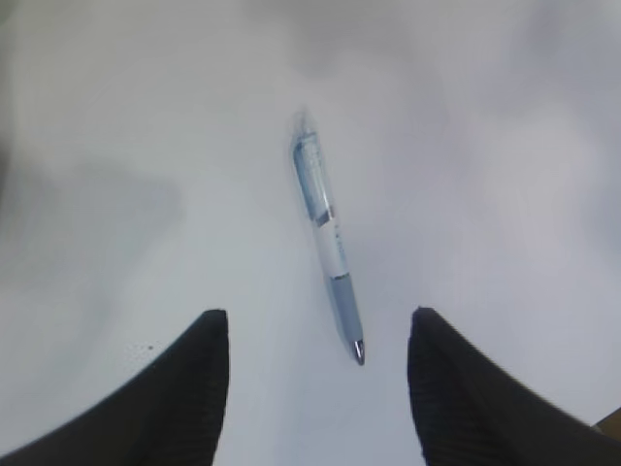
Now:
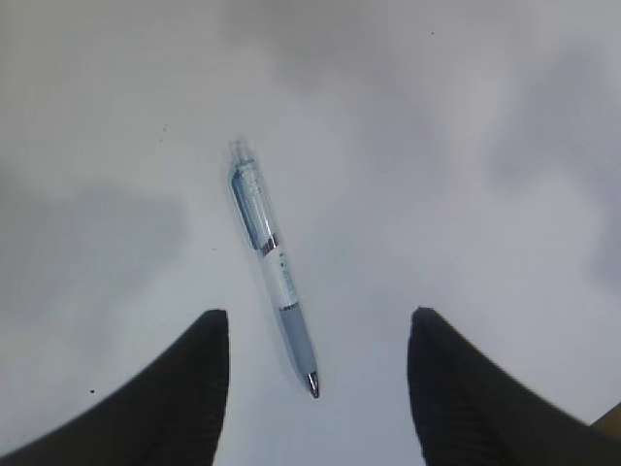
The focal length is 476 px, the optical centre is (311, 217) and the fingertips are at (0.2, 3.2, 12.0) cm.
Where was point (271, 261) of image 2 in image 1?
[326, 232]
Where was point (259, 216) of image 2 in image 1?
[317, 189]
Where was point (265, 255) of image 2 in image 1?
[320, 226]
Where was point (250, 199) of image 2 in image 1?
[310, 171]
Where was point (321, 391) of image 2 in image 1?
[366, 360]
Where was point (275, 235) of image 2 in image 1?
[331, 207]
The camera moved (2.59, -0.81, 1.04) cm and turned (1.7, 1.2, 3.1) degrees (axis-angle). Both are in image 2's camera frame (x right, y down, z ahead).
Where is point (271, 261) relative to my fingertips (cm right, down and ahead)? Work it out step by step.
Same point in image 1: (326, 232)
Lens distortion: small
Without the rotation = (326, 232) rotated by (-1.7, -1.2, -3.1) degrees = (317, 246)
Parallax in x = 317 − 271 = 46 px
Pixels from centre = 317 − 311 = 6 px
Depth = (focal length × move right − pixels from centre × move ahead) / parallax = (476 × 2.59 − 6 × 1.04) / 46 = (1232.84 − 6.24) / 46 = 1226.6 / 46 = 26.7 cm
Right of the camera = (x − centre x) × depth / focal length = (271 − 311) × 26.7 / 476 = -2.2 cm
Down from the camera = (y − centre y) × depth / focal length = (261 − 217) × 26.7 / 476 = 2.5 cm
From the fingertips = (right, down, depth) − fingertips = (-2.2, 2.5, 26.7) − (0.2, 3.2, 12.0) = (-2.4, -0.7, 14.7) cm
Would the fingertips close on that exact spot? no
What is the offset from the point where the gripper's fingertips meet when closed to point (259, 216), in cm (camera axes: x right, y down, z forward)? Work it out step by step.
Same point in image 1: (317, 189)
Lens distortion: small
Without the rotation = (317, 189) rotated by (-1.7, -1.2, -3.1) degrees = (306, 203)
Parallax in x = 306 − 259 = 47 px
Pixels from centre = 306 − 311 = -5 px
Depth = (focal length × move right − pixels from centre × move ahead) / parallax = (476 × 2.59 − (-5) × 1.04) / 47 = (1232.84 − (-5.2)) / 47 = 1238.04 / 47 = 26.3 cm
Right of the camera = (x − centre x) × depth / focal length = (259 − 311) × 26.3 / 476 = -2.9 cm
Down from the camera = (y − centre y) × depth / focal length = (216 − 217) × 26.3 / 476 = -0.1 cm
From the fingertips = (right, down, depth) − fingertips = (-2.9, -0.1, 26.3) − (0.2, 3.2, 12.0) = (-3.1, -3.3, 14.3) cm
Would the fingertips close on that exact spot? no
